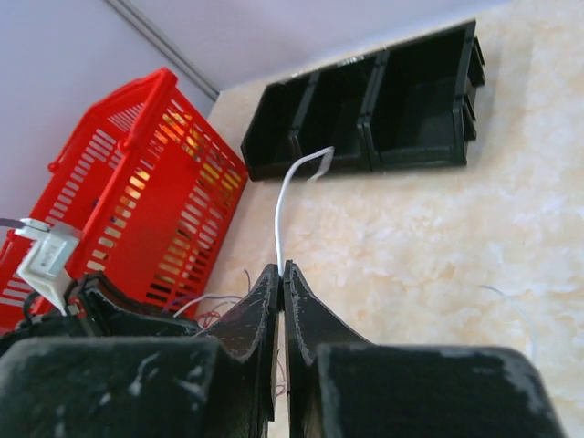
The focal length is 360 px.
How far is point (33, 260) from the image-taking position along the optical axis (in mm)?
293

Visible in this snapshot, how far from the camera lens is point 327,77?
58.4cm

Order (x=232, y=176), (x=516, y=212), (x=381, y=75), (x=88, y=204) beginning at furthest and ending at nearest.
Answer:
(x=88, y=204), (x=232, y=176), (x=381, y=75), (x=516, y=212)

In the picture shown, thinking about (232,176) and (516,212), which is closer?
(516,212)

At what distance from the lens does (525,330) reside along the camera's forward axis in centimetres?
33.0

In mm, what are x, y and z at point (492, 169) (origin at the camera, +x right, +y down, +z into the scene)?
(238, -63, 421)

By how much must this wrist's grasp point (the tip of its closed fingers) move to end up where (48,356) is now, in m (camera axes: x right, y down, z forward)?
(-0.019, -0.008, -0.116)

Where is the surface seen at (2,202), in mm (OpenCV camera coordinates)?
(-551, -38, 672)

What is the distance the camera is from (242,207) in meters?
0.674

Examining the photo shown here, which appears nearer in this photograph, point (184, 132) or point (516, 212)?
point (516, 212)

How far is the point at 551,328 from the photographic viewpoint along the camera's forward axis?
12.57 inches

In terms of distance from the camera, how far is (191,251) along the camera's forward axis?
593 mm

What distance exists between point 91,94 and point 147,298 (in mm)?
522

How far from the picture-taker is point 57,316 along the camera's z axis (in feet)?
1.054

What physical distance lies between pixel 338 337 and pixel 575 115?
1.515ft

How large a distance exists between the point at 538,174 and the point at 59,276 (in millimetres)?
490

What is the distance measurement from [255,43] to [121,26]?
0.318 m

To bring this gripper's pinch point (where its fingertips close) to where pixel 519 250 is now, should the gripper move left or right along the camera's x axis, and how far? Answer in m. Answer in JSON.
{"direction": "right", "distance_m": 0.237}

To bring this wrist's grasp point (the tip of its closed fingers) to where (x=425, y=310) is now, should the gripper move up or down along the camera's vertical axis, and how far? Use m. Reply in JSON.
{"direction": "down", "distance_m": 0.078}

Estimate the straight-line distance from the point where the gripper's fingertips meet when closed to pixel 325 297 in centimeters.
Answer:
34.1

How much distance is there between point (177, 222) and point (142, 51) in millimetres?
540

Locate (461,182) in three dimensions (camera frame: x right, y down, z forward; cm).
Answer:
(20.8, -4.8, 43.6)

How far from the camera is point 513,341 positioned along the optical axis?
1.089 ft

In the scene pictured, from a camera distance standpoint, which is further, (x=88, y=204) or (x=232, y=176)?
(x=88, y=204)

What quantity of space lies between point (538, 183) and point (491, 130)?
9.7 centimetres

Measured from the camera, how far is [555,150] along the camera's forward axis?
388mm

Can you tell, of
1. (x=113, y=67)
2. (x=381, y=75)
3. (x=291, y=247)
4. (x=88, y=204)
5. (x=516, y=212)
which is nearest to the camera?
(x=516, y=212)
